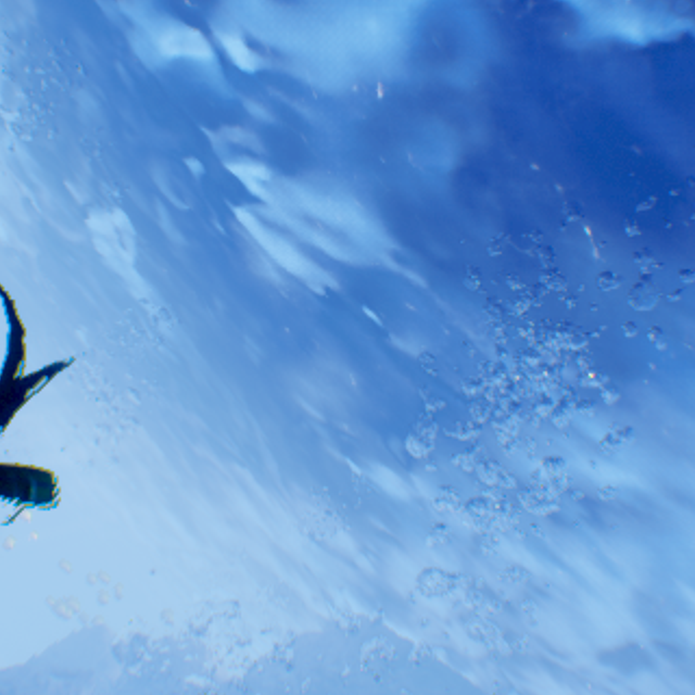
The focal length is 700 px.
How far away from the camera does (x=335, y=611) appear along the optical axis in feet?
97.0

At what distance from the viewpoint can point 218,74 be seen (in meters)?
11.6

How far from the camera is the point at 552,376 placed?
11.2 meters

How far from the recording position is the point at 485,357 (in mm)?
11987

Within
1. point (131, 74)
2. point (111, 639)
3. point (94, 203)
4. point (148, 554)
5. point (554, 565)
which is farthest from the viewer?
point (148, 554)

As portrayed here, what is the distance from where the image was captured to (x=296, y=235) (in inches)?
527

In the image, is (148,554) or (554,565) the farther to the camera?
(148,554)

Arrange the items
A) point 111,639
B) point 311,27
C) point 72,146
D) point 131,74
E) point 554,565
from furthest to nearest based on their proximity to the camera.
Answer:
point 111,639 → point 72,146 → point 554,565 → point 131,74 → point 311,27

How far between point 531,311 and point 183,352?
14314 mm

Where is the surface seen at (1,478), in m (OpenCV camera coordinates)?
(-1.03, 0.38, 2.07)

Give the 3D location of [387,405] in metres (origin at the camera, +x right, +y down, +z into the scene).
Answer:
(0.82, 1.13, 15.38)

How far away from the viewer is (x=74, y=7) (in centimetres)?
1327

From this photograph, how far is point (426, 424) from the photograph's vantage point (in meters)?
14.8

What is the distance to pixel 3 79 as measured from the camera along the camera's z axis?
1811cm

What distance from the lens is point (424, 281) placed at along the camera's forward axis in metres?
11.7

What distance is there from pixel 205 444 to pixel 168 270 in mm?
10311

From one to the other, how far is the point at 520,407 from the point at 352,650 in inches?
622

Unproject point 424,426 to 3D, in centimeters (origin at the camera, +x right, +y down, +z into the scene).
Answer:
(156, 154, 1493)

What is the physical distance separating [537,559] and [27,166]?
18.4 m

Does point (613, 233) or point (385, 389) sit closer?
point (613, 233)

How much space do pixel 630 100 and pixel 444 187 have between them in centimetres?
310

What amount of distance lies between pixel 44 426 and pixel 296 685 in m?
41.7

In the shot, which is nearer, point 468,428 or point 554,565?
point 468,428
